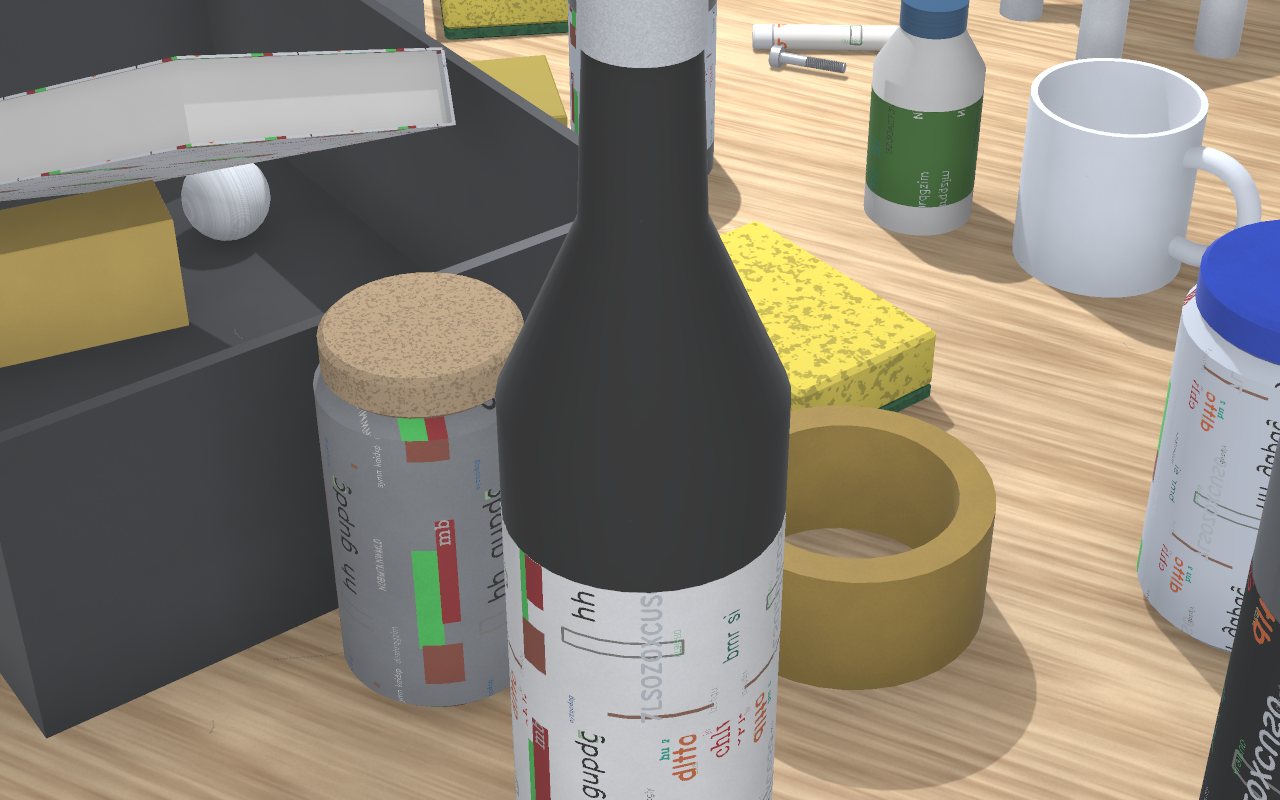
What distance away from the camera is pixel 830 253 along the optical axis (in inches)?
37.05

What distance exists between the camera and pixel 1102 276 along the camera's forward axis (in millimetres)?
904

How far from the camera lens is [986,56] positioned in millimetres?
1107

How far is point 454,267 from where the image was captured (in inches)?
27.68

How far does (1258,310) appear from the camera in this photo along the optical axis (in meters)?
0.650

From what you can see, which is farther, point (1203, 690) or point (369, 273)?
point (369, 273)

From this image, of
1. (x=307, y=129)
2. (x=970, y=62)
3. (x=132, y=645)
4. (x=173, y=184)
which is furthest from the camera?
(x=173, y=184)

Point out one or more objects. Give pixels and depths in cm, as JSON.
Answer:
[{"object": "bolt", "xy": [802, 60], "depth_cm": 108.8}, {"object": "ball", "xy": [226, 201], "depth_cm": 92.0}]

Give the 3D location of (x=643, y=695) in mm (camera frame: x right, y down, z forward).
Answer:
(1, 77, 538)

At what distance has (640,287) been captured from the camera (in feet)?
1.600

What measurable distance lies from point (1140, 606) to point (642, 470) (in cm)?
30.8

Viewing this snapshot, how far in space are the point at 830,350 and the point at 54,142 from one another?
30.5cm

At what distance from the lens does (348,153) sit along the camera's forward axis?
94.7 cm

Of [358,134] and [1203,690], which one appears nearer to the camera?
[1203,690]

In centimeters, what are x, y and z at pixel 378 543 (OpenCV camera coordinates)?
(-8.3, 4.6, 65.4)

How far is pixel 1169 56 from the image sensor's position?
1107 mm

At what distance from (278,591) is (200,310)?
0.217 m

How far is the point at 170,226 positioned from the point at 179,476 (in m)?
0.218
